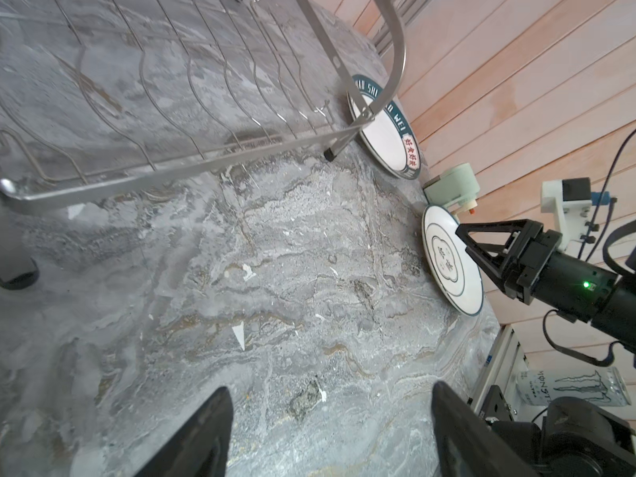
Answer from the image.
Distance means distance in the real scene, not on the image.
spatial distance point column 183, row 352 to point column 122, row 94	0.195 metres
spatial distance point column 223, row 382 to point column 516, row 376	0.592 metres
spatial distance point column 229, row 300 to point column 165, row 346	0.051 metres
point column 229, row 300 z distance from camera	0.218 metres
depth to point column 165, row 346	0.181 metres
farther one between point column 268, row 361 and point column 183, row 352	point column 268, row 361
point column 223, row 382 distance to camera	0.194 metres
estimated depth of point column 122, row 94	0.225 metres
